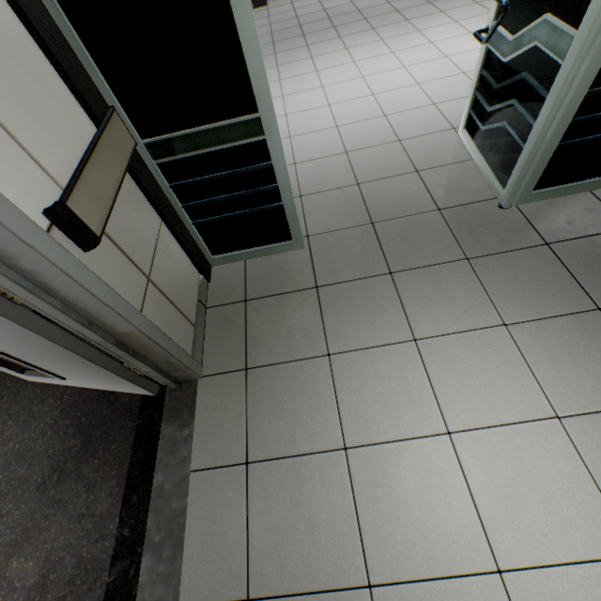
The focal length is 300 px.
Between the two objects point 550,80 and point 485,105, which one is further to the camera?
point 485,105

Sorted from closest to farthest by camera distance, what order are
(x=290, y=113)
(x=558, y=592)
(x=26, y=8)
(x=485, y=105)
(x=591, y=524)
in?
(x=26, y=8), (x=558, y=592), (x=591, y=524), (x=485, y=105), (x=290, y=113)

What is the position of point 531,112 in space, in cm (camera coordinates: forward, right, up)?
(178, 136, 111)

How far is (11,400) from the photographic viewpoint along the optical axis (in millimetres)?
1953

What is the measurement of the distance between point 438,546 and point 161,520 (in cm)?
125

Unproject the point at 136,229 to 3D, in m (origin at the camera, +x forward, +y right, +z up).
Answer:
(1.47, -0.80, 0.35)

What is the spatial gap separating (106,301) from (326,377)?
1.12 m

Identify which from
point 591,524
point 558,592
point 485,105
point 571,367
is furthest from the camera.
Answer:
point 485,105

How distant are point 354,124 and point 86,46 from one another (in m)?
2.49

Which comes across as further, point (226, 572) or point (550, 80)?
point (550, 80)

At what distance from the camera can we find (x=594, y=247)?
1.86 m

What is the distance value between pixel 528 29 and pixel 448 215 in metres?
1.06

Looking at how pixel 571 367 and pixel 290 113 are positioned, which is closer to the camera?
pixel 571 367

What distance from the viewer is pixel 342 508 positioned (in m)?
1.35

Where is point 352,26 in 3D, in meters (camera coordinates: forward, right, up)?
(4.67, 0.81, 4.26)

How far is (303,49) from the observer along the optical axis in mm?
4492

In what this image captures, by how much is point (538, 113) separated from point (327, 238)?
1419 mm

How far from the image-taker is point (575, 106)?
5.29ft

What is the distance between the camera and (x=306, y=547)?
1.29 metres

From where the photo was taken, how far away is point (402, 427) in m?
1.49

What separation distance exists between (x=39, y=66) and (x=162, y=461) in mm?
1771

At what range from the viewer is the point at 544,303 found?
67.6 inches

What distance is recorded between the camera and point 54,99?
1.10 metres
